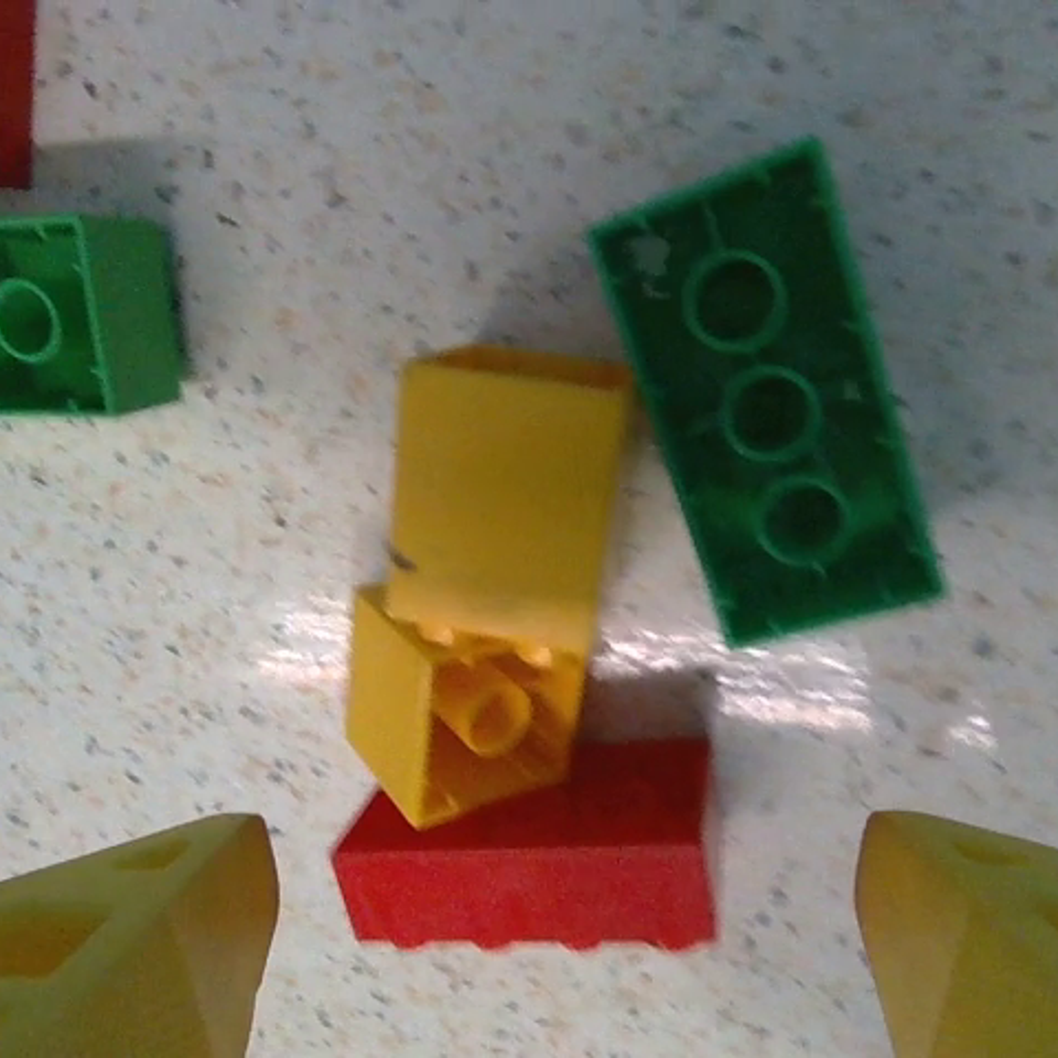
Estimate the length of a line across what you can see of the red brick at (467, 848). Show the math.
True span ≈ 6.2 cm
Opposite edges: (335, 852), (703, 843)
Span in pixels = √((703 - 335)² + (852 - 843)²) = 368 px
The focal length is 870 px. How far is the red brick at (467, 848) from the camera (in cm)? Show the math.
Depth = focal length · true span / span in pixels = 870 · 6.2 / 368 = 14.7 cm
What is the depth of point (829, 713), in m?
0.152
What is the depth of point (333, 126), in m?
0.141
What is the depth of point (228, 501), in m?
0.166
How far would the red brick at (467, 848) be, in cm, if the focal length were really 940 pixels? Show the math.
Depth = focal length · true span / span in pixels = 940 · 6.2 / 368 = 15.8 cm
